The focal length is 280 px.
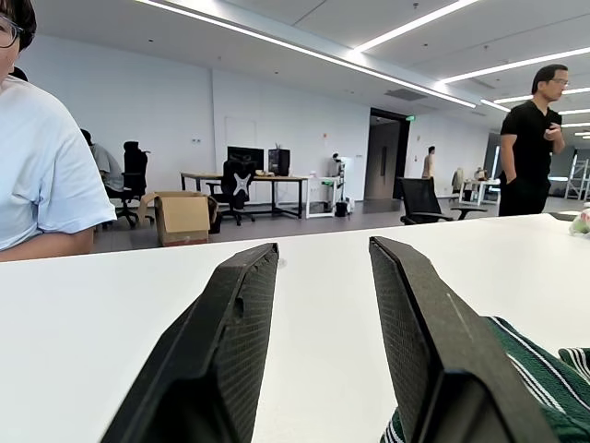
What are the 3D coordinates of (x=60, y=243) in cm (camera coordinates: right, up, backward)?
(-58.5, -1.4, -65.9)

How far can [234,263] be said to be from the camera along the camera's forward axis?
0.249 ft

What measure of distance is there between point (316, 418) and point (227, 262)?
17.1 centimetres

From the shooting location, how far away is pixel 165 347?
0.059m

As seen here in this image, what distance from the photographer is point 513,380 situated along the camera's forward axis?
1.92 inches

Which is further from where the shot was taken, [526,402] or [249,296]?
[249,296]

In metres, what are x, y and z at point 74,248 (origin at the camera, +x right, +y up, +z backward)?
(-0.572, -0.028, -0.683)

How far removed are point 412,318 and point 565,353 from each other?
278 mm

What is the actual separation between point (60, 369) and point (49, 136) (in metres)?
0.639

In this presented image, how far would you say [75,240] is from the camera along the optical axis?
26.92 inches

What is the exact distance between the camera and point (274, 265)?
0.331 ft

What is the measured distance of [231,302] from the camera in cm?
6.4

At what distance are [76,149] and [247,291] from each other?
2.752 feet

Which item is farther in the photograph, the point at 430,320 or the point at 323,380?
the point at 323,380

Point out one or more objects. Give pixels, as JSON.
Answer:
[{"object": "white table", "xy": [84, 315]}]

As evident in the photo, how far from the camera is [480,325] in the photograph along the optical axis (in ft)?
0.189

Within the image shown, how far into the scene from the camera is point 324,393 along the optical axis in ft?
0.714

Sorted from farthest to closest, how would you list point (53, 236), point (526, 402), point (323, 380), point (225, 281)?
1. point (53, 236)
2. point (323, 380)
3. point (225, 281)
4. point (526, 402)
